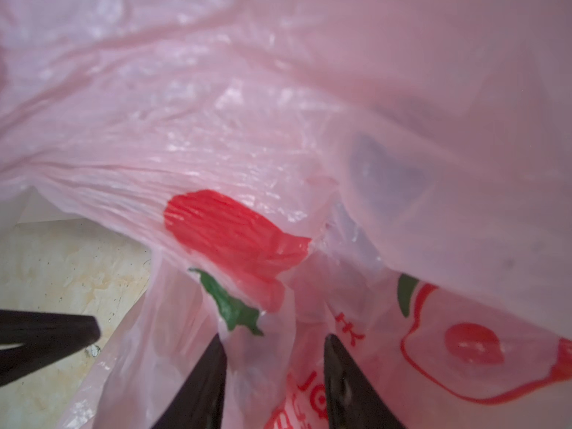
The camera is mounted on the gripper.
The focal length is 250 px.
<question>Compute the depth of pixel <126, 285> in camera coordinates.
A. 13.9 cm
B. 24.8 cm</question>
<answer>B. 24.8 cm</answer>
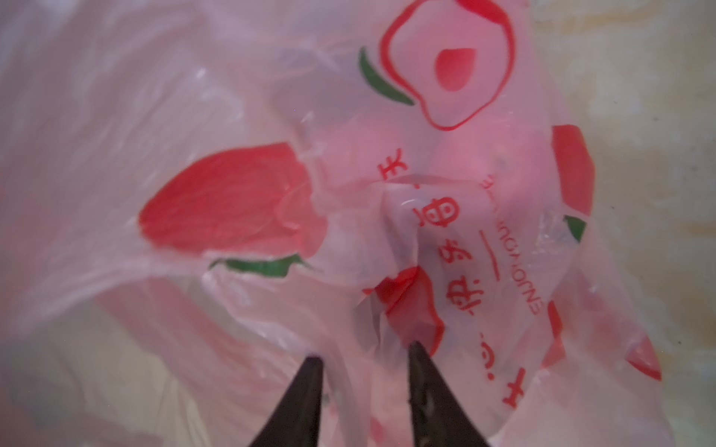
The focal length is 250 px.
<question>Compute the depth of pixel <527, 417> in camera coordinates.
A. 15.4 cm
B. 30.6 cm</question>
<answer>A. 15.4 cm</answer>
